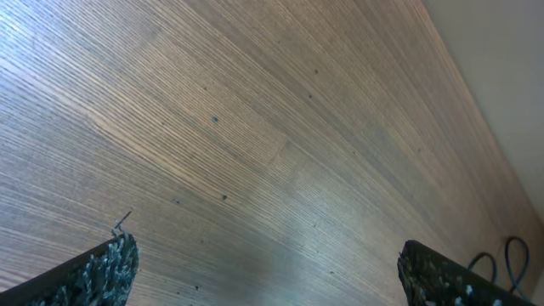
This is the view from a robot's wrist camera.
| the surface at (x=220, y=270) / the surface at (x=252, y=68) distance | 21.5 centimetres |
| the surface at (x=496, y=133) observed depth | 53.7 centimetres |
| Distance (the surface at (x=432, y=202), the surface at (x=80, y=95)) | 51.2 centimetres |
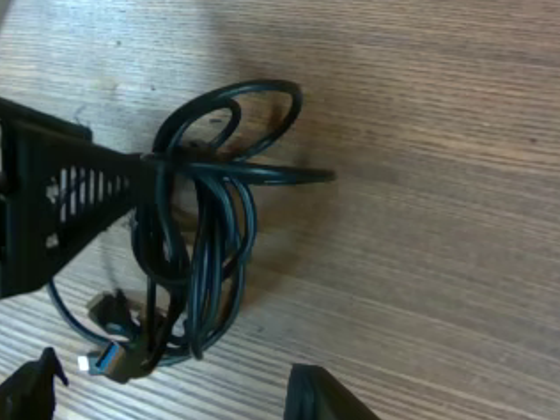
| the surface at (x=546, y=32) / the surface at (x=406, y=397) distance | 19.8 centimetres |
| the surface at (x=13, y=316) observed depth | 40.0 centimetres |
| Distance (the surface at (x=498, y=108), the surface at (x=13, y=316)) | 34.1 centimetres |
